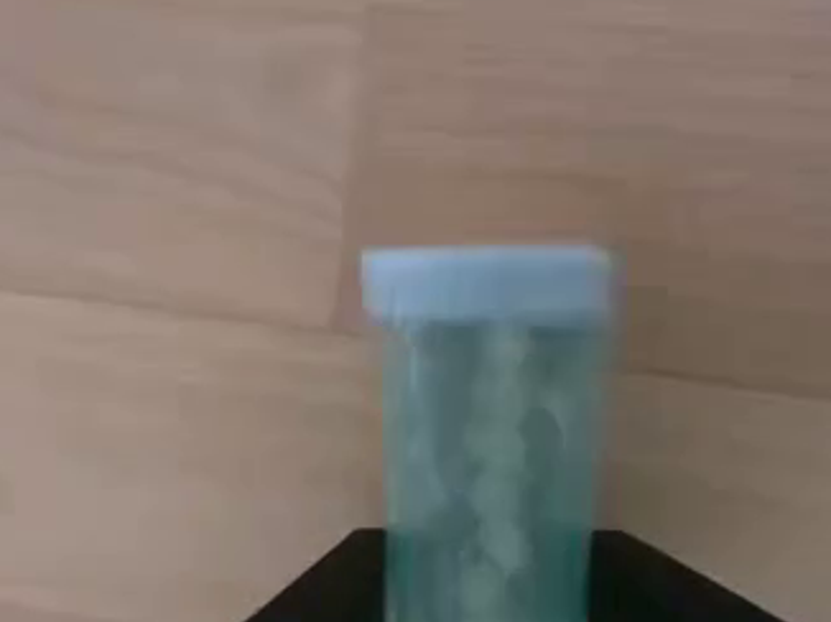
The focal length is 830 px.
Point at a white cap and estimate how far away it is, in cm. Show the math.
Location: (539, 286)
Edges: (363, 284), (610, 284)
Span in the image = 610 - 363 = 247 px
Actual span ≈ 3.0 cm
Depth = focal length * actual span / span in the image = 830 * 3.0 / 247 = 10.1 cm
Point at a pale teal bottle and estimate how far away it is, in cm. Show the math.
Location: (493, 312)
Edges: (387, 526), (591, 522)
Span in the image = sqrt((591 - 387)^2 + (526 - 522)^2) = 204 px
Actual span ≈ 2.6 cm
Depth = focal length * actual span / span in the image = 830 * 2.6 / 204 = 10.6 cm
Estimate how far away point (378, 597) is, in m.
0.09
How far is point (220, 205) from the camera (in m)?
0.11
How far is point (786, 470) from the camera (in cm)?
10.4
